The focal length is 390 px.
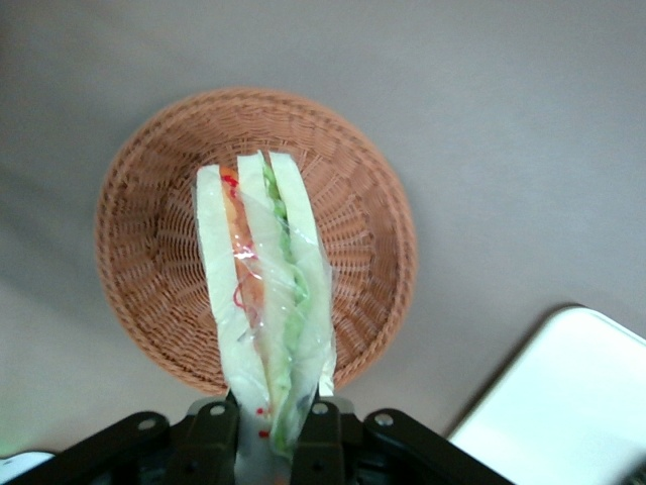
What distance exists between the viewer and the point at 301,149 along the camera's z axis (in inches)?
14.26

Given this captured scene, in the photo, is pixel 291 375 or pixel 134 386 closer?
pixel 291 375

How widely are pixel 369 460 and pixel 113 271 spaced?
0.337 meters

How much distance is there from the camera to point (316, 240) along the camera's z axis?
0.143 m

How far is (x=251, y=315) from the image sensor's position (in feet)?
0.424

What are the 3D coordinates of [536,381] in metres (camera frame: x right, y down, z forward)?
(0.224, 0.142, 0.414)

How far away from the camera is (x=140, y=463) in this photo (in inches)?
3.98

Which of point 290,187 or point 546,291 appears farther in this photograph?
point 546,291

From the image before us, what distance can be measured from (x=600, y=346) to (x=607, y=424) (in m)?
0.098

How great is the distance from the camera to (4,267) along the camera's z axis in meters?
0.436

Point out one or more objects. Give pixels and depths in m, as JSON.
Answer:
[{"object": "round reddish-brown basket", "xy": [152, 254], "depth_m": 0.398}, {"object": "sandwich", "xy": [264, 304], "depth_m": 0.131}]

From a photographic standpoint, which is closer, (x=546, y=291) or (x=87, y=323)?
(x=546, y=291)

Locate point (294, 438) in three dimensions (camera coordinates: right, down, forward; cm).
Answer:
(-0.9, 5.7, 11.6)

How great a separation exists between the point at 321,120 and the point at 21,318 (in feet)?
1.377

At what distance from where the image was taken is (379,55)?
1.137ft

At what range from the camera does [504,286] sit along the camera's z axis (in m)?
0.393

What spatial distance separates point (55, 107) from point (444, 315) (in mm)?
444

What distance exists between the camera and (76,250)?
42.3cm
